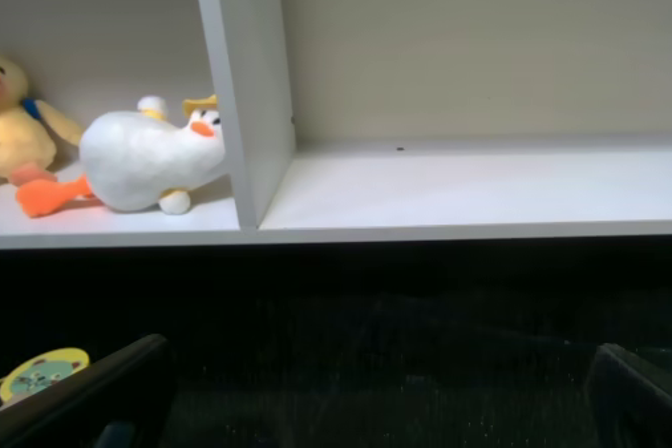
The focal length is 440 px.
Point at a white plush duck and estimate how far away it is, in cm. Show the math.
Location: (149, 160)
Endpoints: (119, 112), (120, 211)
Span in the image = sqrt((120 - 119)**2 + (211 - 112)**2) = 99 px
Real span ~ 7.5 cm
Depth = focal length * real span / span in the image = 440 * 7.5 / 99 = 33.3 cm
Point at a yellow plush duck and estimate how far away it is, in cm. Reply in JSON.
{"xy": [7, 142], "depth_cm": 38.0}
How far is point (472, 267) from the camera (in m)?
0.403
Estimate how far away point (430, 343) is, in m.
0.325
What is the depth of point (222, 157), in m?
0.332
